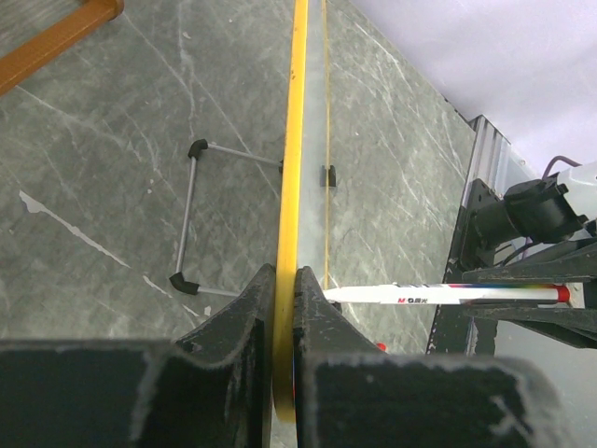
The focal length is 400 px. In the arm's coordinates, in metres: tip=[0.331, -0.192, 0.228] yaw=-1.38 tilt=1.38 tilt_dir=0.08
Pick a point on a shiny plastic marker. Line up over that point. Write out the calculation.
Shiny plastic marker: at (389, 294)
Going straight down, the gripper lands at: (149, 353)
Offset right in the picture ~ 0.067 m
Offset up in the picture ~ 0.008 m
Picture right, in the arm's axes = (cos(yaw), sin(yaw)) = (cos(-1.38), sin(-1.38)) = (0.190, -0.982)
Picture up, in the arm's axes = (-sin(yaw), cos(yaw)) = (0.982, 0.190)
Move = offset right * picture right + offset up * picture up = 0.067 * (0.190, -0.982) + 0.008 * (0.982, 0.190) = (0.021, -0.064) m
New position = tip + move = (0.331, -0.192) + (0.021, -0.064) = (0.352, -0.256) m
Length of the move = sqrt(0.021**2 + (-0.064)**2) = 0.067 m
Already lined up (within 0.02 m)? 0.067 >= 0.02, so no
